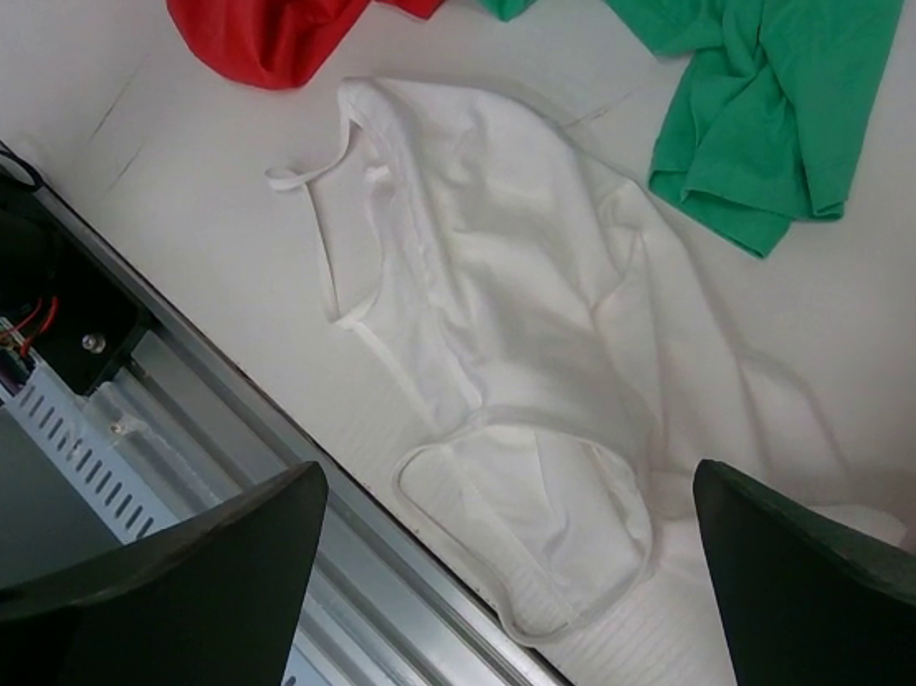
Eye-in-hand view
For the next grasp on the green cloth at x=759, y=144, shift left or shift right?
Right.
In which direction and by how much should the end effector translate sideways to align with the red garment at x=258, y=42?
5.8 inches left.
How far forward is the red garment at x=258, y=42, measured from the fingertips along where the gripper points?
12.5 inches.
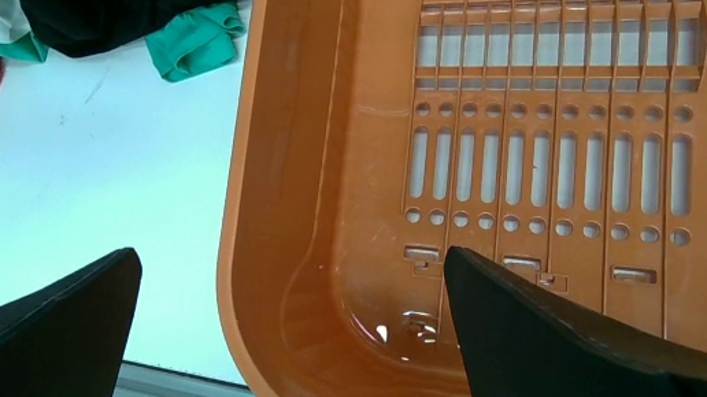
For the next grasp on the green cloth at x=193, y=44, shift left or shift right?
Left.
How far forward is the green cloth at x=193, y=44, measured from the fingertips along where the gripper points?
12.0 inches.
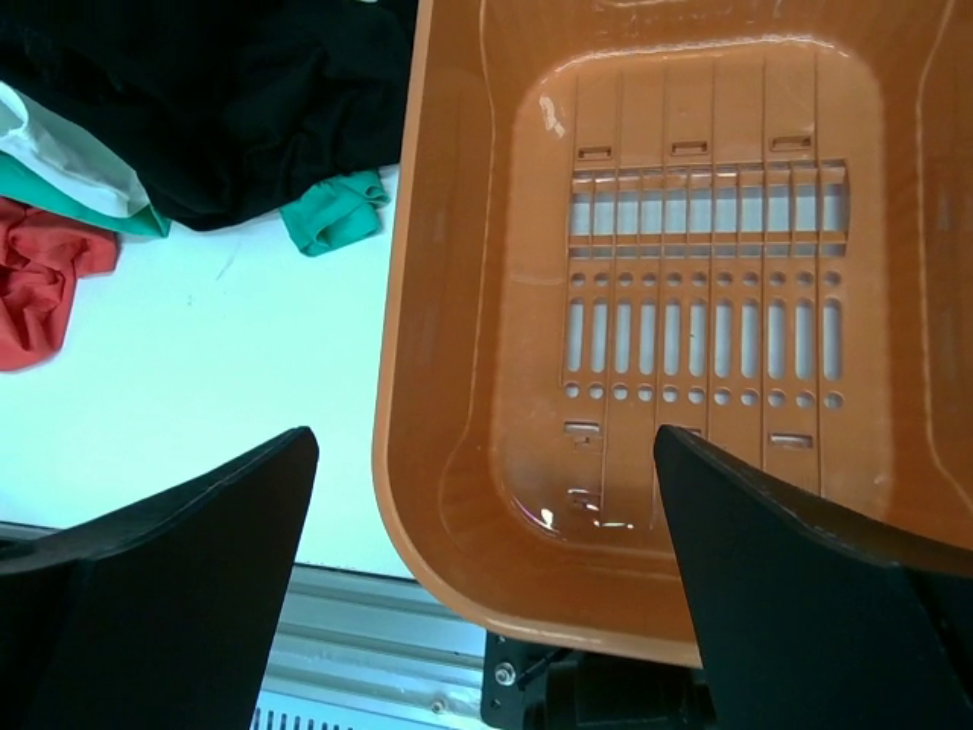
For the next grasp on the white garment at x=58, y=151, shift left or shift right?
Left.
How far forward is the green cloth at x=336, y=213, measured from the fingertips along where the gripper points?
12.2 inches.
